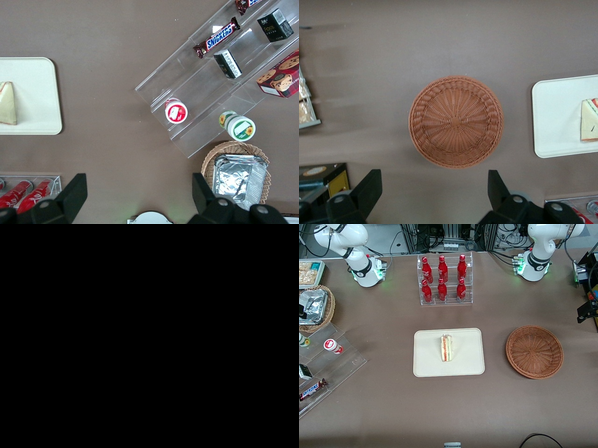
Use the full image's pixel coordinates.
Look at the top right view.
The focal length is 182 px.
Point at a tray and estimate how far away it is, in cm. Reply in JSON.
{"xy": [556, 117], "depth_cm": 61.4}
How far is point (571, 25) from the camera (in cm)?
57.3
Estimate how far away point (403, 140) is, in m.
0.623
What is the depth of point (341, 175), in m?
0.598
